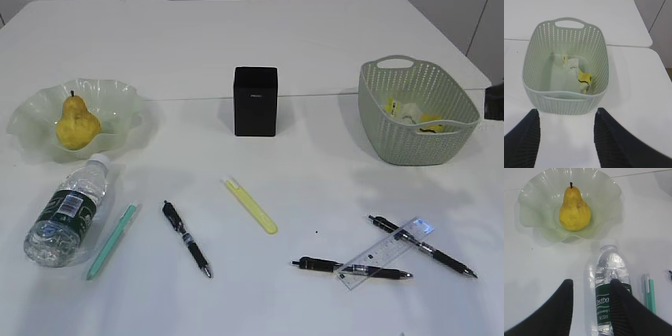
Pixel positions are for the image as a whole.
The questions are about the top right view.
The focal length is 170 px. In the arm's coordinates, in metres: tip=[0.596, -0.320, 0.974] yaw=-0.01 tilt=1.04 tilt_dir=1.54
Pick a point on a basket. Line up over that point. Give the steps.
Basket: at (536, 62)
Going straight down, the gripper lands at: (559, 162)
Error right in the image ≈ -0.053 m
Error up in the image ≈ 0.191 m
Image right, in the arm's axes = (cos(yaw), sin(yaw)) = (cos(-0.01), sin(-0.01)) = (1.000, -0.010)
Image up, in the arm's axes = (-sin(yaw), cos(yaw)) = (0.010, 1.000)
Move = error right * image right + error up * image up = -0.053 * (1.000, -0.010) + 0.191 * (0.010, 1.000) = (-0.051, 0.192) m
Target = tip + move = (0.596, -0.320) + (-0.051, 0.192) = (0.545, -0.128) m
Length of the move = sqrt((-0.051)^2 + 0.192^2) = 0.199 m
Lined up to begin with (within 0.02 m)? 0.199 >= 0.02, so no
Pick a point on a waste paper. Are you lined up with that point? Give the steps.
Waste paper: at (578, 74)
Going straight down, the gripper lands at: (559, 162)
Error right in the image ≈ 0.041 m
Error up in the image ≈ 0.181 m
Image right, in the arm's axes = (cos(yaw), sin(yaw)) = (cos(-0.01), sin(-0.01)) = (1.000, -0.010)
Image up, in the arm's axes = (-sin(yaw), cos(yaw)) = (0.010, 1.000)
Move = error right * image right + error up * image up = 0.041 * (1.000, -0.010) + 0.181 * (0.010, 1.000) = (0.043, 0.181) m
Target = tip + move = (0.596, -0.320) + (0.043, 0.181) = (0.639, -0.139) m
Length of the move = sqrt(0.043^2 + 0.181^2) = 0.186 m
Lined up (within 0.02 m)? 0.186 >= 0.02, so no
